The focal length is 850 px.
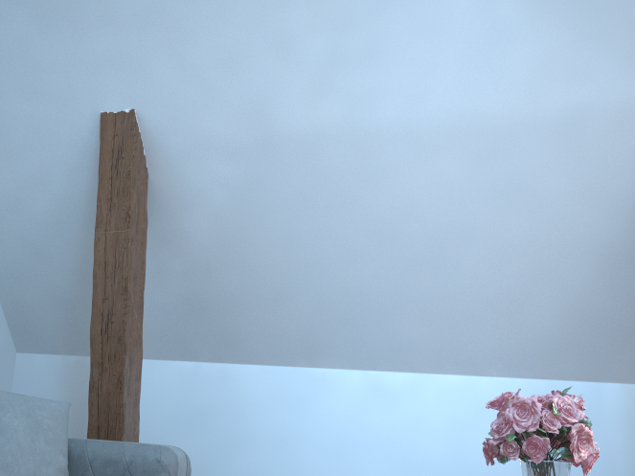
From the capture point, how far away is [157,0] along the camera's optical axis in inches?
122

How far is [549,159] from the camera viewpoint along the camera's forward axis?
304cm

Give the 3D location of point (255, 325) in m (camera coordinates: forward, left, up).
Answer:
(3.71, 0.27, -0.38)

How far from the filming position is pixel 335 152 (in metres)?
3.23

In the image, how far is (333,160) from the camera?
3.24 m

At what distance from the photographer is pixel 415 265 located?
3.38 meters

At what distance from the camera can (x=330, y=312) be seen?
3.59m

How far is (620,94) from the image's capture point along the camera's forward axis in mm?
2874

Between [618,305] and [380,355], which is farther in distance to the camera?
[380,355]

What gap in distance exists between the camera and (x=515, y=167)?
309 cm

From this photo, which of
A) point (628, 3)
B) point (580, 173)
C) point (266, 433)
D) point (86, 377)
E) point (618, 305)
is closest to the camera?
point (628, 3)

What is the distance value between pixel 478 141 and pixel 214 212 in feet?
3.66

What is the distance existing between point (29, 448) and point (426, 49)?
184 cm

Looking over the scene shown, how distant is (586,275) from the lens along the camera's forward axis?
10.6 ft

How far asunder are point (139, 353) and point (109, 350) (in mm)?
135

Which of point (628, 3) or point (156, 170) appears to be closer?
point (628, 3)

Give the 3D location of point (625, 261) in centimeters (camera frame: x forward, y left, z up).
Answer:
(316, -115, -9)

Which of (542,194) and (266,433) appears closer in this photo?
(542,194)

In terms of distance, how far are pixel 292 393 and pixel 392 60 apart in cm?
155

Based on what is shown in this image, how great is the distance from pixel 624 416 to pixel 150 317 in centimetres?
206

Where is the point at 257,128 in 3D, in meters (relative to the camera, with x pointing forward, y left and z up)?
(3.26, 0.23, 0.42)

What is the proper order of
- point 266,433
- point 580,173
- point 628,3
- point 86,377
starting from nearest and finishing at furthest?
1. point 628,3
2. point 580,173
3. point 266,433
4. point 86,377

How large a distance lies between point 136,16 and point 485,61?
129 cm
